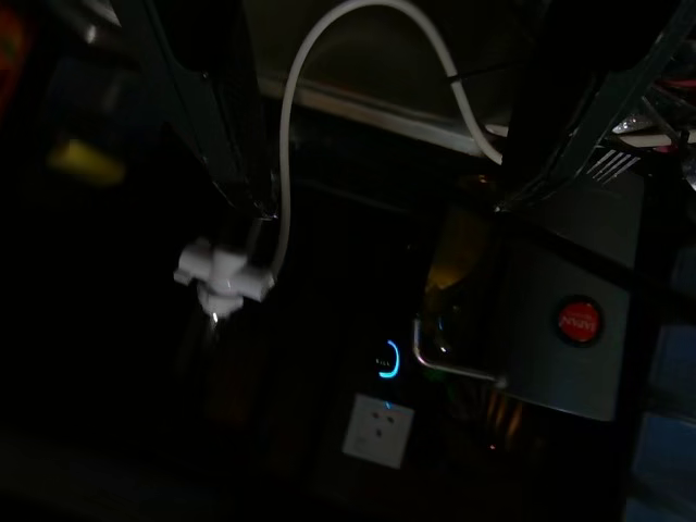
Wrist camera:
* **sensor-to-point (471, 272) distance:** 21.7 inches.
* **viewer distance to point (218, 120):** 2.8 inches.
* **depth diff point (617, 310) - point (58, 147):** -5.7 inches.
